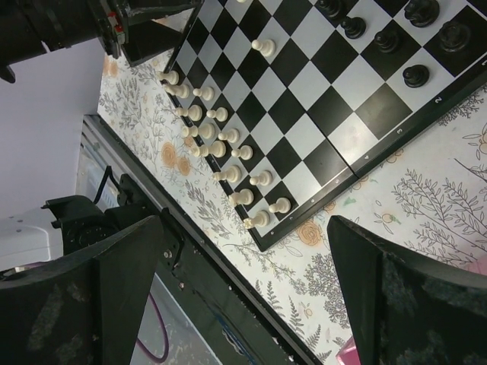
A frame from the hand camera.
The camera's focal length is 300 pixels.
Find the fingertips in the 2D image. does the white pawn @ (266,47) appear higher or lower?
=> higher
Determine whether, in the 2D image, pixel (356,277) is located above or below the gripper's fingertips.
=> below
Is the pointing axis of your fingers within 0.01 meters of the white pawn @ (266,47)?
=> no
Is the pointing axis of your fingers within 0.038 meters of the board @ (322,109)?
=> no
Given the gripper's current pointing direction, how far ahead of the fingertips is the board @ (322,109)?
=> 13.9 centimeters
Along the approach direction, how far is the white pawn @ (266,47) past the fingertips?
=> 20.9 centimeters
